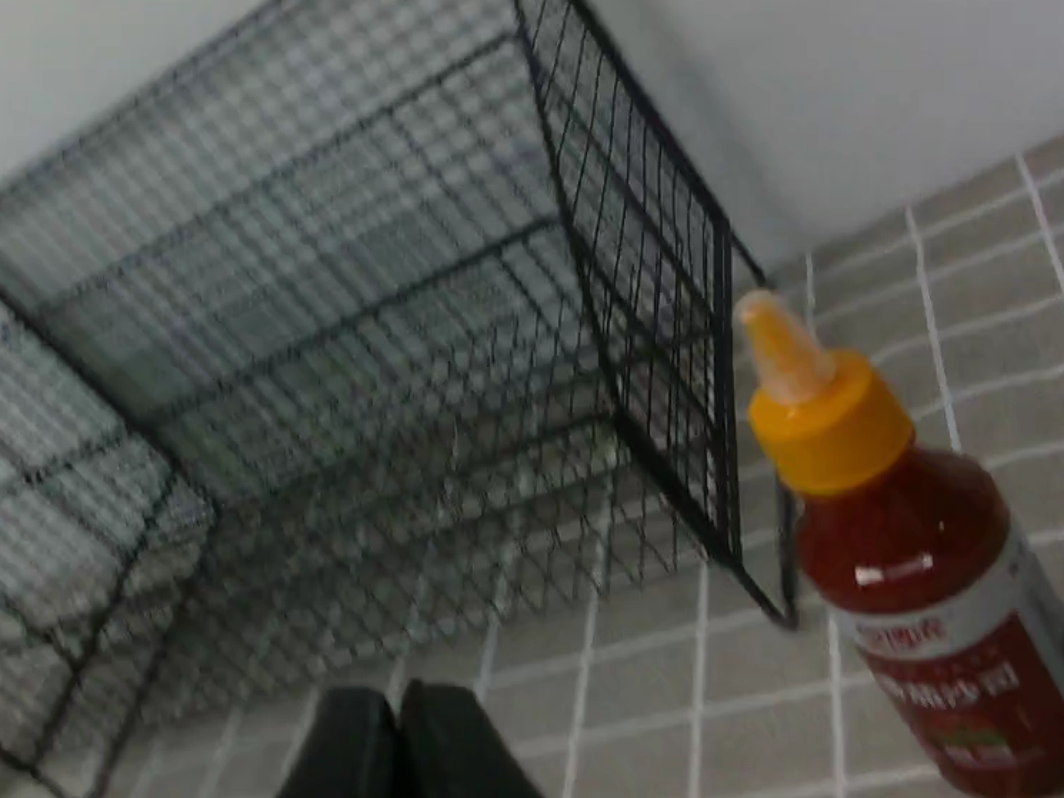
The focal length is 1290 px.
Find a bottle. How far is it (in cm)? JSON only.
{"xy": [920, 564], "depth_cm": 31.1}
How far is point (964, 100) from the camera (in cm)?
55.9
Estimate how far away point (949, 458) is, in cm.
32.2
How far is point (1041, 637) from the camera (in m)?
0.33
